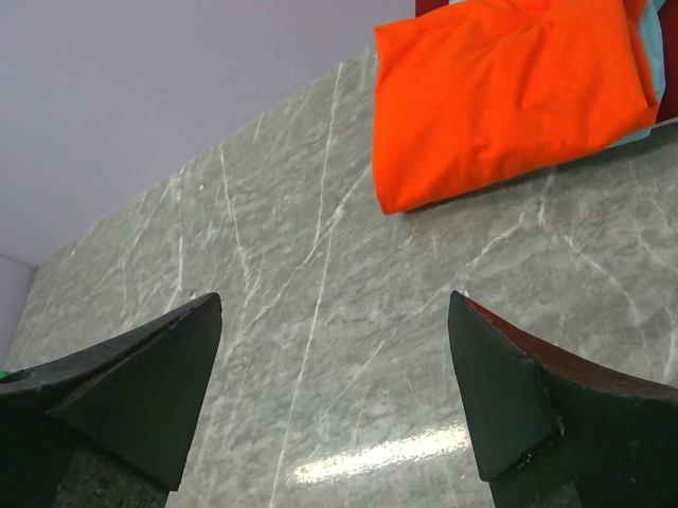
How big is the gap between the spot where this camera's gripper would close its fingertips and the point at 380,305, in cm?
24.9

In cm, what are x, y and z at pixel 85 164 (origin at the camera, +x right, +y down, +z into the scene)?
(-45.7, -15.3, 71.7)

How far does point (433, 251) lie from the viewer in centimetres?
38.9

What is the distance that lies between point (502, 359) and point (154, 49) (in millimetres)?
646

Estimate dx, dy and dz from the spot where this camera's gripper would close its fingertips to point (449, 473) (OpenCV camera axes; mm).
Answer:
(79, 142, 150)

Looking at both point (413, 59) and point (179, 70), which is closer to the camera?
point (413, 59)

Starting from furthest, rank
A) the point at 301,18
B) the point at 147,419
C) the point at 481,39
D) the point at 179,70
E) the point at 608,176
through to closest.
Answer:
the point at 179,70
the point at 301,18
the point at 481,39
the point at 608,176
the point at 147,419

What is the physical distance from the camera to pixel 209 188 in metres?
0.652

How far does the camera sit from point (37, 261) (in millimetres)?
910

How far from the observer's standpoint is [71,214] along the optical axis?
0.808m

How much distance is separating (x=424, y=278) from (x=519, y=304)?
87mm

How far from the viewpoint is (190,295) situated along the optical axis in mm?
555

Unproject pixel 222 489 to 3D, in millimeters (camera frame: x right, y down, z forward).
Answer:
(-120, 227, 394)

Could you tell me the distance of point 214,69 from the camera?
1.987 ft

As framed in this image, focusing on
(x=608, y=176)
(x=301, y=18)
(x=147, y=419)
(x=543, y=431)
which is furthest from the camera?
(x=301, y=18)

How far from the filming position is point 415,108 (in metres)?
0.373

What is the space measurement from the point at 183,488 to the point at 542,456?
1.462 ft

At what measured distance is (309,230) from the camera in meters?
0.489

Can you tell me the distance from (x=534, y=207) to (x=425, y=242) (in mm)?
100

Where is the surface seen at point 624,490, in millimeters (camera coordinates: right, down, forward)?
(39, 34, 58)

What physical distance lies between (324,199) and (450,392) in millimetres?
269

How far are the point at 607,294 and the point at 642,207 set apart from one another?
0.243ft

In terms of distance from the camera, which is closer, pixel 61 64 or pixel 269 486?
pixel 269 486

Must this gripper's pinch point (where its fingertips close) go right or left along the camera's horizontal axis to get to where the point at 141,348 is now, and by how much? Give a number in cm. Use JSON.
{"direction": "left", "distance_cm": 4.2}

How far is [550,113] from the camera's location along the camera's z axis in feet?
0.984

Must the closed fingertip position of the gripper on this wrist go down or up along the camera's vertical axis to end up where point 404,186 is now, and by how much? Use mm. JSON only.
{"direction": "up", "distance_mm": 79}

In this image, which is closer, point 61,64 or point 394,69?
point 394,69
